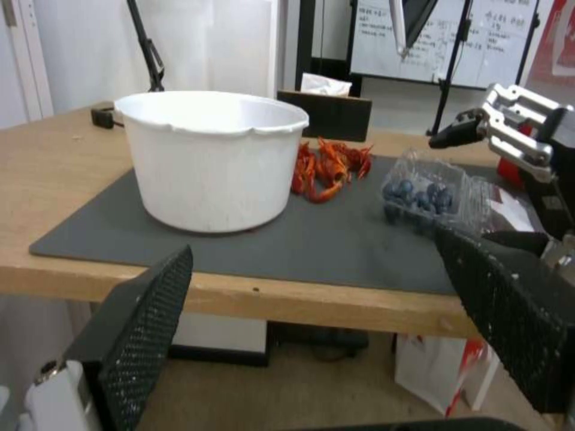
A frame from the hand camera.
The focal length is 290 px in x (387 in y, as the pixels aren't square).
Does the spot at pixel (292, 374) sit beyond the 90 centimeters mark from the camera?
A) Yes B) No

A

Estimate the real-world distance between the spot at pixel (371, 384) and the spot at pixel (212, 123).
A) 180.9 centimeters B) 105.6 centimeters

B

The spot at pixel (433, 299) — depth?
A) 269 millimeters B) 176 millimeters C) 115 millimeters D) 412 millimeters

A

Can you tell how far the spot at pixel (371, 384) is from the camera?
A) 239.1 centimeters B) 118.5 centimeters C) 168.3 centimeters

B

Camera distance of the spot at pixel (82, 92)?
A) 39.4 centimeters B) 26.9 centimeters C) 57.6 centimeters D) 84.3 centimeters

D

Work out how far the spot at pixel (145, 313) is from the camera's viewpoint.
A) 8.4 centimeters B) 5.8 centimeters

A

